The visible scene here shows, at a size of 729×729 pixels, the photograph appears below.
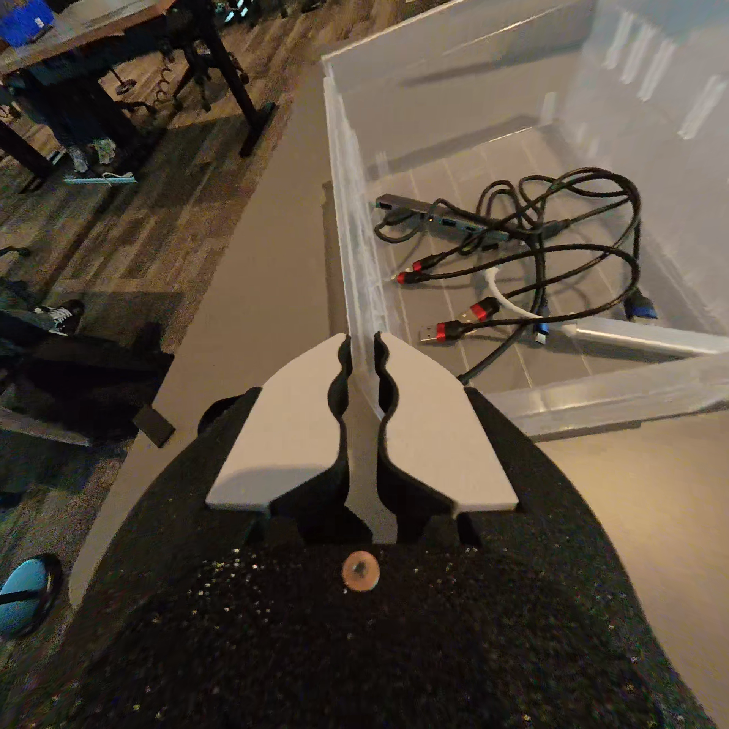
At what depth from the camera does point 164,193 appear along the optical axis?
2063mm

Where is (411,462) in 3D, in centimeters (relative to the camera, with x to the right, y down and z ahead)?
(1.1, 2.3, 7.1)

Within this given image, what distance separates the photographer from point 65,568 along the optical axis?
109.3 cm

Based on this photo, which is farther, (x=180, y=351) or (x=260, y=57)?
(x=260, y=57)

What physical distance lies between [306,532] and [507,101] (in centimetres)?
38.4

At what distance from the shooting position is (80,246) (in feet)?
6.735

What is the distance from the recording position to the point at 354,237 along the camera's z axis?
0.177 metres

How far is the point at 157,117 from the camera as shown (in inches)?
105.81

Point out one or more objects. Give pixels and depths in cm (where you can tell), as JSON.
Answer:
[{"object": "grey USB hub", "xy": [406, 205], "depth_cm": 27.1}, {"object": "beige table", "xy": [256, 276], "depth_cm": 30.7}, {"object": "pale silver bar", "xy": [639, 337], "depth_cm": 17.8}, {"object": "patterned floor", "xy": [138, 236], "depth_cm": 191.1}, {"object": "short white cable", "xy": [511, 305]}, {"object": "clear plastic bin", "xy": [347, 197]}]

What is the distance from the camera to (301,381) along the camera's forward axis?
9.7 centimetres

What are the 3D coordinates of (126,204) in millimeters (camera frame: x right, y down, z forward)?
(-1666, -1117, 2139)

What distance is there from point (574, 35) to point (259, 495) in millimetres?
373

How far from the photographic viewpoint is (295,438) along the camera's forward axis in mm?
77

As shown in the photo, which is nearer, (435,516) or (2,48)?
(435,516)

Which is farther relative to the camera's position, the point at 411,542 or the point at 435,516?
the point at 411,542

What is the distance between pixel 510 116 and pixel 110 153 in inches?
131.10

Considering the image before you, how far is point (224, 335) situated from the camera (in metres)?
0.284

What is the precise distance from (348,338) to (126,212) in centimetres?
276.3
